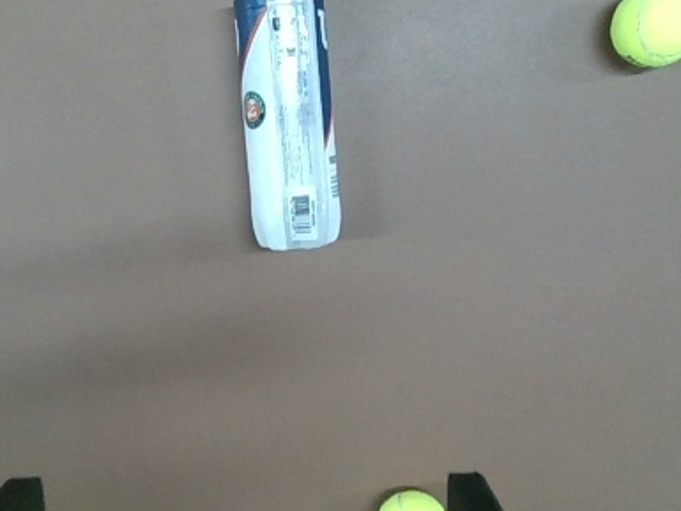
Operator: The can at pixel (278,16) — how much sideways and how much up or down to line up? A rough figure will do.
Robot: Move the gripper 0.00 m to the right and 0.18 m up.
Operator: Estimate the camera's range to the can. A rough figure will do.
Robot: 0.52 m.
